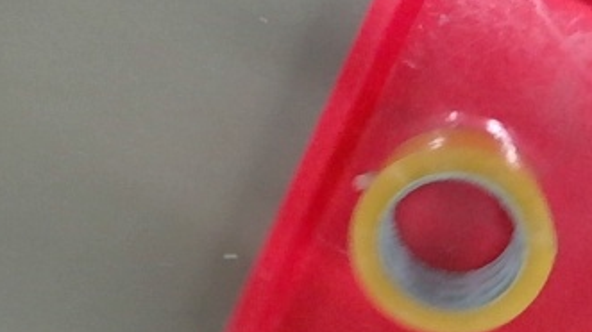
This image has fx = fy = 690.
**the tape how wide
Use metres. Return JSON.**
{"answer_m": 0.114}

